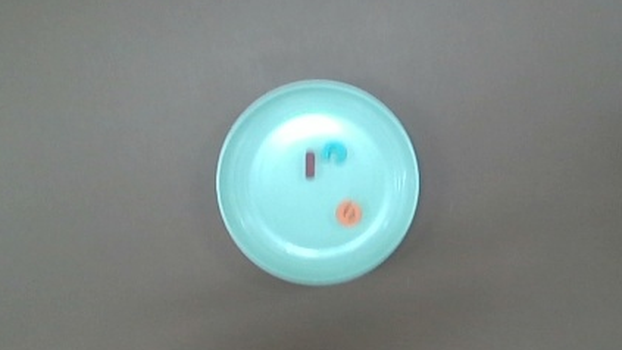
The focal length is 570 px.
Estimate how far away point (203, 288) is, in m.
0.590
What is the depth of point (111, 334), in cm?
59.4
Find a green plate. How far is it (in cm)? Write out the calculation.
Pixel: (316, 163)
Endpoints: (317, 81), (317, 284)
Span in pixels = 284 - 81 = 203 px
Real span: about 19.9 cm
Depth = focal length * real span / span in pixels = 570 * 19.9 / 203 = 55.9 cm
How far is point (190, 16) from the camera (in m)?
0.562
